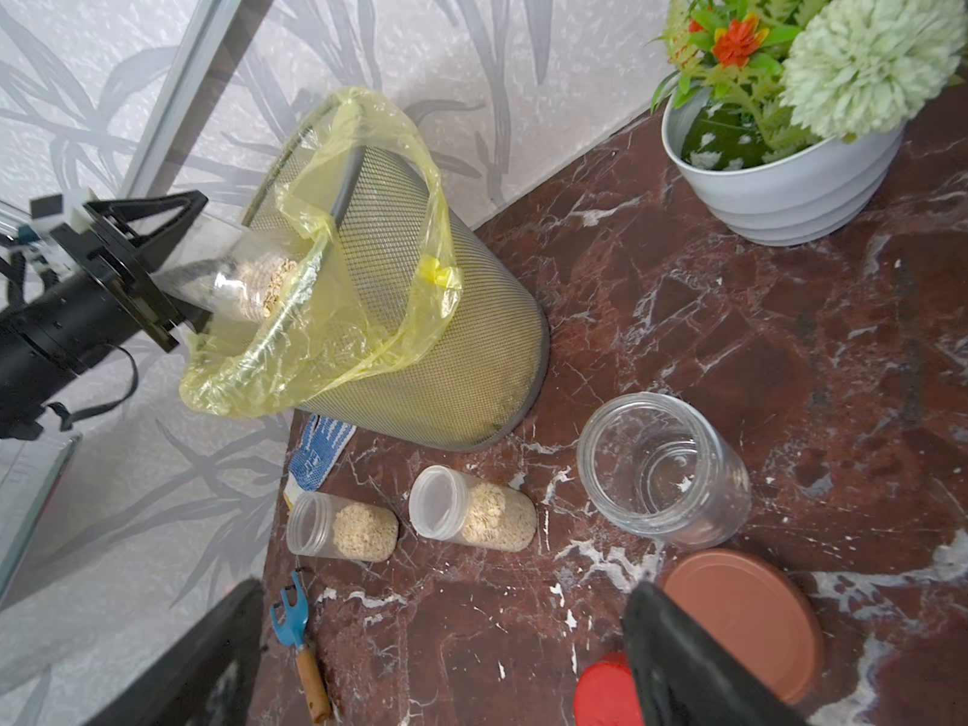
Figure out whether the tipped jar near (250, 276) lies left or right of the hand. Pretty sure it's left.
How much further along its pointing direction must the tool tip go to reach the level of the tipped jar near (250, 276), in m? That'd be 0.25 metres.
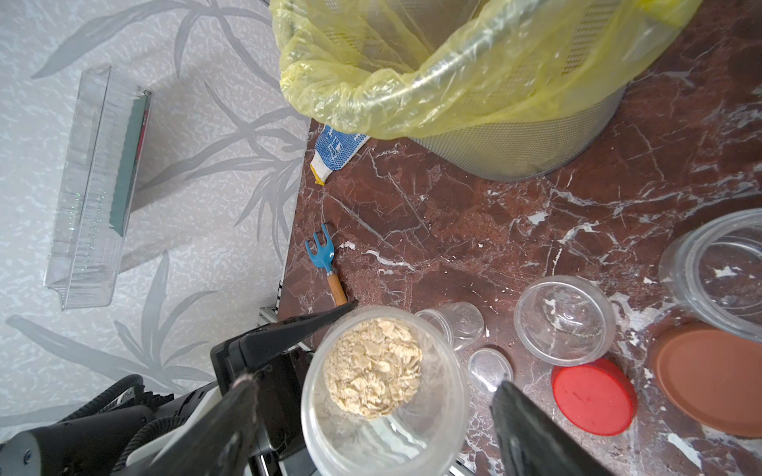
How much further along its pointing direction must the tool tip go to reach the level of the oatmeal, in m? That'd be 0.05 metres.
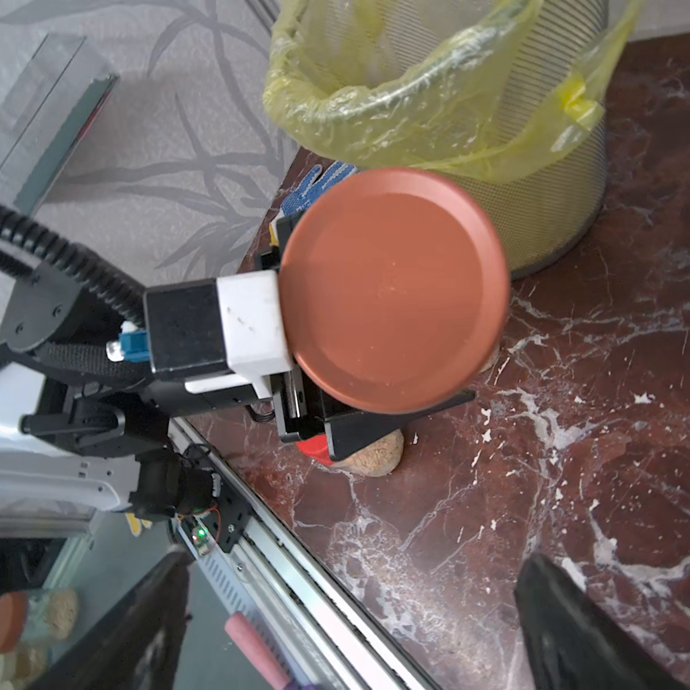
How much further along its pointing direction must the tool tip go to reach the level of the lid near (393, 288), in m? That'd be 0.07 metres.
